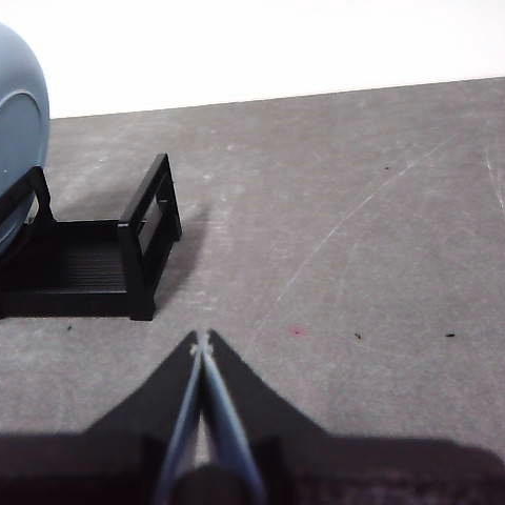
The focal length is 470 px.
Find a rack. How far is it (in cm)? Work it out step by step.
Location: (62, 267)
Edge pixels: (19, 178), (19, 316)
Apparent size = 316 − 178 = 138 px
Real size ≈ 11.0 cm
Distance = focal length × real size / apparent size = 470 × 11.0 / 138 = 37.5 cm
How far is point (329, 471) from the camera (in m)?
0.053
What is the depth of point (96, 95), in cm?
78.8
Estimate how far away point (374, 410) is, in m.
0.250
